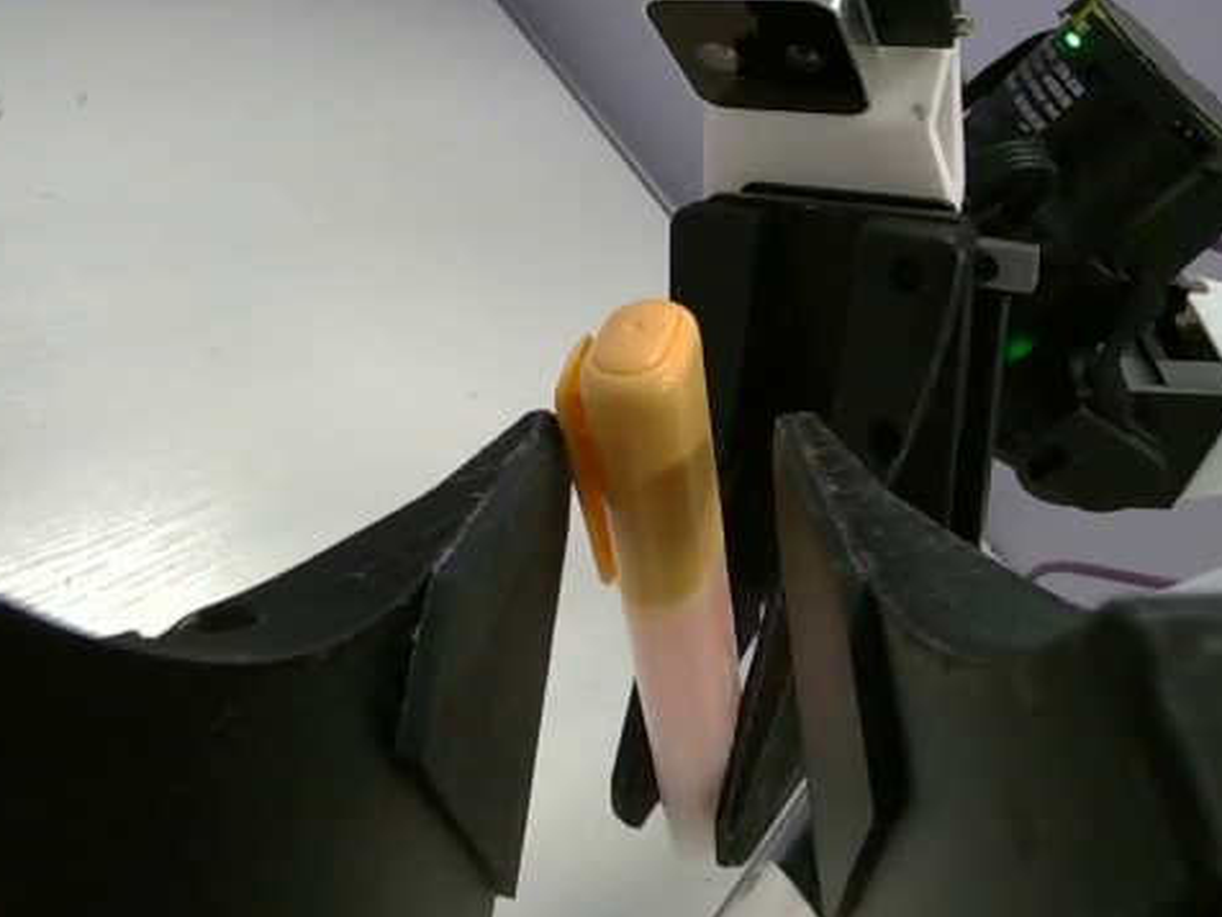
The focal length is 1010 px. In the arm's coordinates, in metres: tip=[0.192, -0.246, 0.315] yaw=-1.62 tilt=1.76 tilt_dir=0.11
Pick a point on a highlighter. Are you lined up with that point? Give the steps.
Highlighter: pixel (632, 396)
Spot straight below the gripper: below the picture
Error right in the picture: about -0.014 m
Error up in the picture: about -0.013 m (measured in the arm's xy plane; from this camera angle, the point appears above the landing spot)
Picture right, in the arm's axes = (cos(yaw), sin(yaw)) = (cos(-1.62), sin(-1.62)) = (-0.049, -0.999)
Picture up, in the arm's axes = (-sin(yaw), cos(yaw)) = (0.999, -0.049)
Move = error right * picture right + error up * picture up = -0.014 * (-0.049, -0.999) + (-0.013) * (0.999, -0.049) = (-0.012, 0.015) m
New position = tip + move = (0.192, -0.246) + (-0.012, 0.015) = (0.180, -0.231) m
Distance to move = sqrt((-0.012)^2 + 0.015^2) = 0.019 m
Lined up (within 0.02 m)? 0.019 < 0.02, so yes
